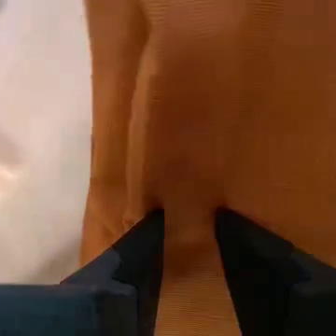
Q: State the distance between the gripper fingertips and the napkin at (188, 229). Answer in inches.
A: 0.1 inches
